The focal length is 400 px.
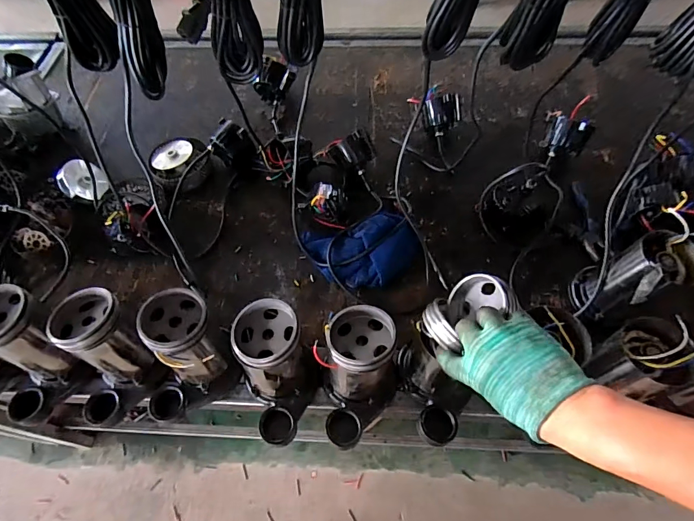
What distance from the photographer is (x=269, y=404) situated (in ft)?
2.090

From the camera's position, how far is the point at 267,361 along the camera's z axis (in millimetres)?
502

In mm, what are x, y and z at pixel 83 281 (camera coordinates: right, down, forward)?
(-522, 40, 771)

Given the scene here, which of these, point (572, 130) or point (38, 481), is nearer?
point (572, 130)

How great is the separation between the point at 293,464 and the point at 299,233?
2.889 ft

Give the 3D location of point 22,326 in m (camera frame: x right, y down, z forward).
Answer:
(-0.438, 0.088, 0.522)

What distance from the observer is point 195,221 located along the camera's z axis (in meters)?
0.847

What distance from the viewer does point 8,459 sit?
4.200 feet

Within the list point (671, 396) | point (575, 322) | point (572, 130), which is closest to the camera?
point (575, 322)

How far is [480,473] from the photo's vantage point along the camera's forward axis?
4.280 feet

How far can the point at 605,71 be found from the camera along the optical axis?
3.566 feet

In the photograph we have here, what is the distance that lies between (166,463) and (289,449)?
0.405 meters

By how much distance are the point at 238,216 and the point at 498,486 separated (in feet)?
3.797

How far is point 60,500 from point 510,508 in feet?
4.627

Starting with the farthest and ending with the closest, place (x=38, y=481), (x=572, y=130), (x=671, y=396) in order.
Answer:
(x=38, y=481), (x=572, y=130), (x=671, y=396)

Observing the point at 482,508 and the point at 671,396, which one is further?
the point at 482,508

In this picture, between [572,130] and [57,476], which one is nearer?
[572,130]

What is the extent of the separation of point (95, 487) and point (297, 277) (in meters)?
1.105

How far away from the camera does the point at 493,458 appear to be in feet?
4.306

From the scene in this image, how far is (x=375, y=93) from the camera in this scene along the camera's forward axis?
3.471 ft

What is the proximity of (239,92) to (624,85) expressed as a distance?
98.6 cm

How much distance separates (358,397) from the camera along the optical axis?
600mm

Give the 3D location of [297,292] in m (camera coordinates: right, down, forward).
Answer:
(-0.096, 0.061, 0.759)
